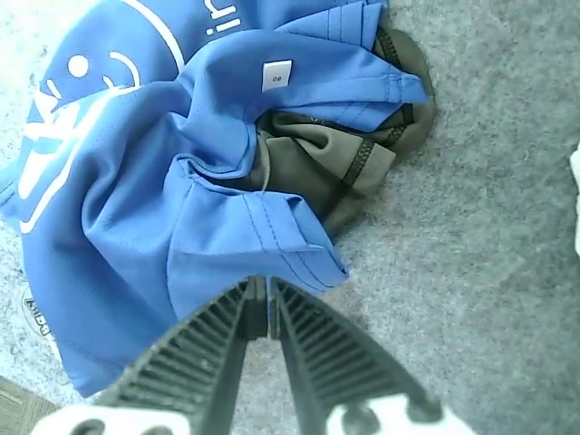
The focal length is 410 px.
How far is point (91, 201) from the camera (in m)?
0.171
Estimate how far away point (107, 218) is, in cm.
17.2
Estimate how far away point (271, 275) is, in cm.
18.6
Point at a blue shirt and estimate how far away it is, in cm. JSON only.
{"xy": [136, 181], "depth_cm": 17.9}
